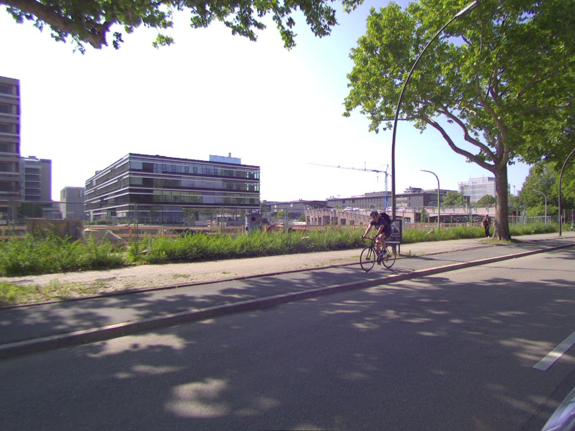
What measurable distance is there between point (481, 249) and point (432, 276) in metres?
7.98

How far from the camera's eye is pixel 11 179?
7020 cm

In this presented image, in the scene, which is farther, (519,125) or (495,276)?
(519,125)

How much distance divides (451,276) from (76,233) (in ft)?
58.1

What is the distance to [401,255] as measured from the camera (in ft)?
43.5

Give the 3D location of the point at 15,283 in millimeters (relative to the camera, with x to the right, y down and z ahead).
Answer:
(-5208, 1252, 7037)

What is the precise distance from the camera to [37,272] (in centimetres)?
927

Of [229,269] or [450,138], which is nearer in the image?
[229,269]

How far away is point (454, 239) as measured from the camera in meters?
22.2

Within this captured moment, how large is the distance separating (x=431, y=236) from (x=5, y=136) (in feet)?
269

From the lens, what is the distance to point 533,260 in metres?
13.1

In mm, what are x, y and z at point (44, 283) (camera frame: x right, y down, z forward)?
(-5016, 1356, 7564)

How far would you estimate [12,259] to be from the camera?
362 inches

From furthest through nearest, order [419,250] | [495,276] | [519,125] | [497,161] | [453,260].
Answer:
[519,125] > [497,161] > [419,250] > [453,260] > [495,276]

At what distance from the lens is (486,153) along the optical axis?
23.3m

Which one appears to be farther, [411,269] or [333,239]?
[333,239]

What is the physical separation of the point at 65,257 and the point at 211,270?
4.14m

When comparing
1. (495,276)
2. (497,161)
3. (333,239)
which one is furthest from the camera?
(497,161)

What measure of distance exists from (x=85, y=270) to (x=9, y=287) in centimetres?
314

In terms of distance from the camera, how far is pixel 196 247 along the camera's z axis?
480 inches

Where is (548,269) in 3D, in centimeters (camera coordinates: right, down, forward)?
(785, 158, 1049)

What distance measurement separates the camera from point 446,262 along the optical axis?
38.7 ft

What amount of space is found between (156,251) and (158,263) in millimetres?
547
